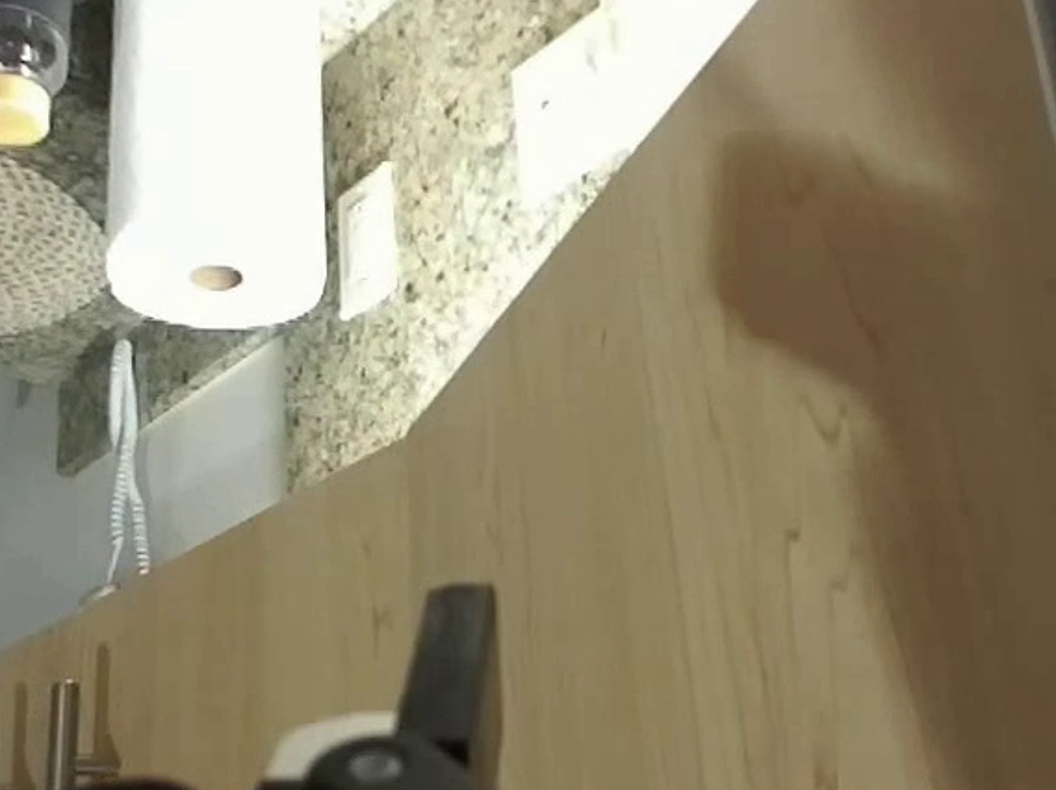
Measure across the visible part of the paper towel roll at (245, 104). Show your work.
Actual size ≈ 15.0 cm
Opposite edges: (112, 104), (320, 104)
Size in pixels = 320 - 112 = 208 px
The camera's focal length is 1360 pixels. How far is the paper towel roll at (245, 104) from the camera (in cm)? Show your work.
Distance from the camera = focal length * actual size / size in pixels = 1360 * 15.0 / 208 = 98.1 cm
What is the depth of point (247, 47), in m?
1.013
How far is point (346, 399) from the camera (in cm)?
111.2
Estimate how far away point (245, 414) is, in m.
1.246
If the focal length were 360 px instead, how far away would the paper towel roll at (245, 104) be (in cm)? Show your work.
Distance from the camera = focal length * actual size / size in pixels = 360 * 15.0 / 208 = 26.0 cm
